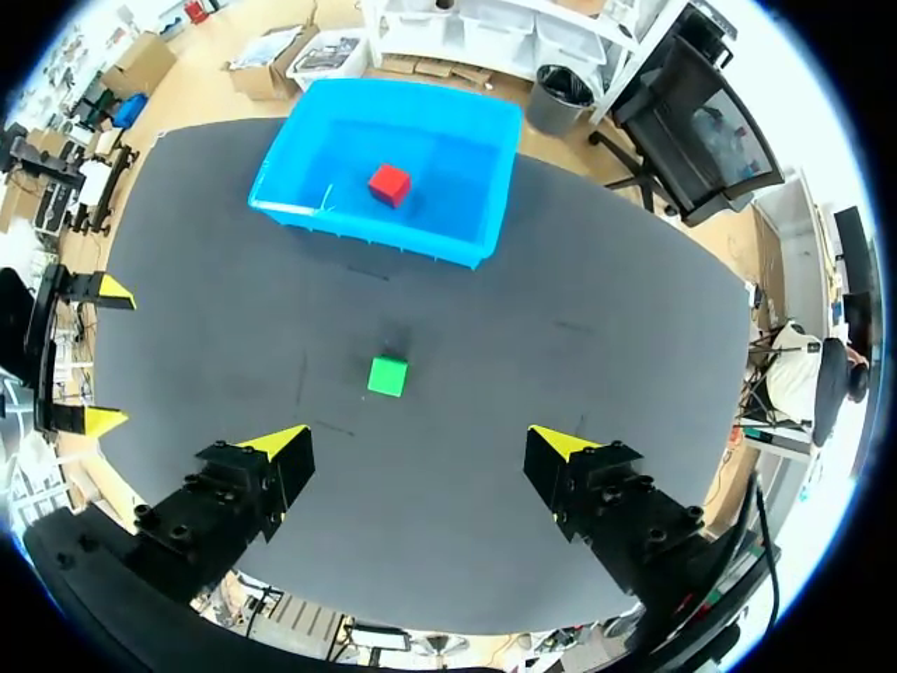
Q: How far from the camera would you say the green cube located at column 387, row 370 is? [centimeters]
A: Maybe 25.2 cm.
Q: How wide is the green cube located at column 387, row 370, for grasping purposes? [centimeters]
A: My estimate is 2.9 cm.
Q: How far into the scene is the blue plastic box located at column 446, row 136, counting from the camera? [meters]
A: 0.285 m, roughly.
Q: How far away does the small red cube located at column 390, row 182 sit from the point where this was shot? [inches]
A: The small red cube located at column 390, row 182 sits about 10.0 in away.
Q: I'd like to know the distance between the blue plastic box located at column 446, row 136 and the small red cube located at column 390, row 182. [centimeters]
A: Around 10.3 cm.
